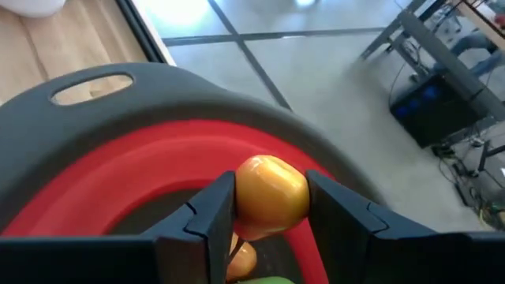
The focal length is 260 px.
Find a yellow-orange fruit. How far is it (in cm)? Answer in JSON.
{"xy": [272, 198], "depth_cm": 9.2}
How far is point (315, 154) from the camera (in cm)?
16.2
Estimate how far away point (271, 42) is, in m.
2.080
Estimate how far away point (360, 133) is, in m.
1.965
